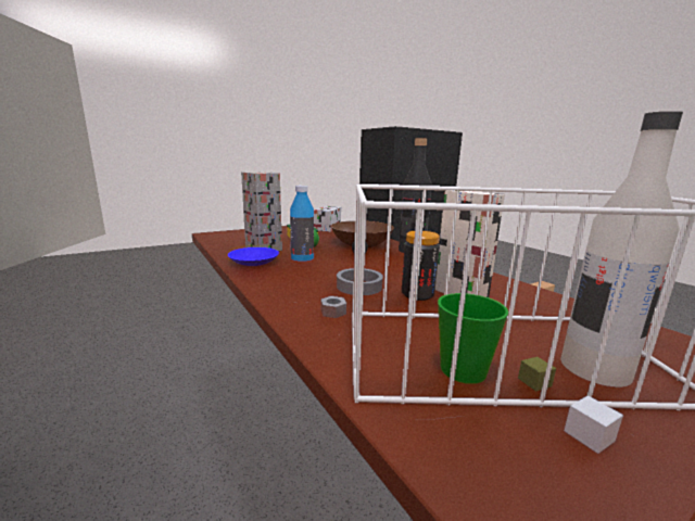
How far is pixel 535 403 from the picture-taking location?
0.36 meters

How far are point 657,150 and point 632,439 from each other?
28.6 centimetres

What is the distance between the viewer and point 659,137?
1.142 ft

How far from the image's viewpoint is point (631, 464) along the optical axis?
11.77 inches

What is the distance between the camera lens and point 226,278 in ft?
2.48

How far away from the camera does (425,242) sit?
59.9 centimetres

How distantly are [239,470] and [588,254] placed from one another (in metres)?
1.45

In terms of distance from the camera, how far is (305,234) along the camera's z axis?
2.751 feet

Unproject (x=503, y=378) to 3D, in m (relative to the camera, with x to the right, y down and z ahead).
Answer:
(0.187, 0.141, 0.413)

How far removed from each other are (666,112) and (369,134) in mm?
1596

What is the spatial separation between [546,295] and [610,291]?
0.31 m

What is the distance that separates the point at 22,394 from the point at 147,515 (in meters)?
1.13

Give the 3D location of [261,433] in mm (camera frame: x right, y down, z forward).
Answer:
(-386, 774, 1538)

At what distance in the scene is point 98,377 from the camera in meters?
1.89

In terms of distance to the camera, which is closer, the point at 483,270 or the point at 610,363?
the point at 610,363

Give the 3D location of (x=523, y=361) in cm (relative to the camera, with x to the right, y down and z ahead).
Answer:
(20.6, 11.9, 40.2)

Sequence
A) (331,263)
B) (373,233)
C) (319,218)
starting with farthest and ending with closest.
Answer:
(319,218)
(373,233)
(331,263)

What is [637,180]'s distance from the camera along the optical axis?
36.4cm

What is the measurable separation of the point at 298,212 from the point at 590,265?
1.946 feet

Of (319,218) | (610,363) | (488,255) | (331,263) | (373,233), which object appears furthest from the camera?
(319,218)

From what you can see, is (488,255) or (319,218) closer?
(488,255)

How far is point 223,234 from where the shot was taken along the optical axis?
1.11 metres
